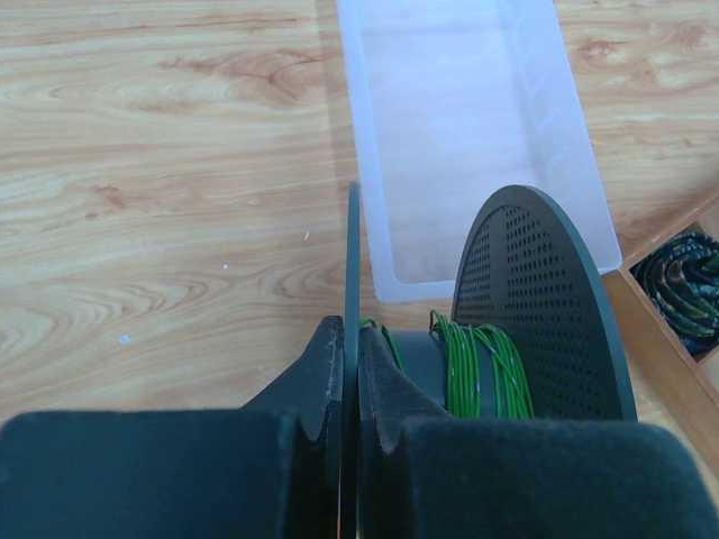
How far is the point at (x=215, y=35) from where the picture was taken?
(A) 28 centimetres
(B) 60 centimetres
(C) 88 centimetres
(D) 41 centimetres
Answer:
(D) 41 centimetres
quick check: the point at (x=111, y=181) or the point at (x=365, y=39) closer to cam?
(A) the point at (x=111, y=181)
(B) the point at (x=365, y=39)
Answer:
(A) the point at (x=111, y=181)
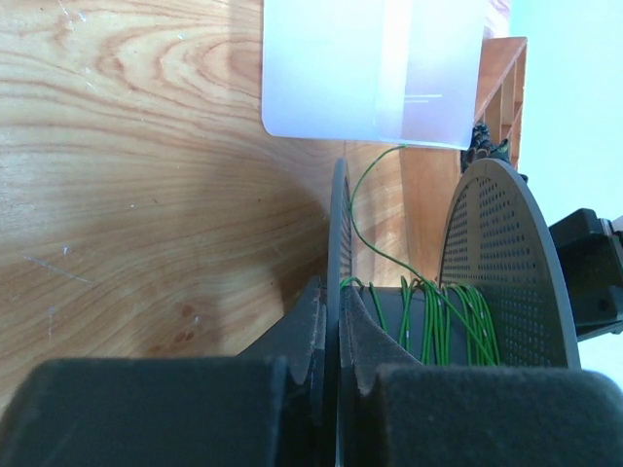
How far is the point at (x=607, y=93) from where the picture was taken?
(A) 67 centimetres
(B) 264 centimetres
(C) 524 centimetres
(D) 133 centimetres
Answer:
(A) 67 centimetres
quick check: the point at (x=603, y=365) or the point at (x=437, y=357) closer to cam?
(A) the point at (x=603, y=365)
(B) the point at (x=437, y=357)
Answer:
(B) the point at (x=437, y=357)
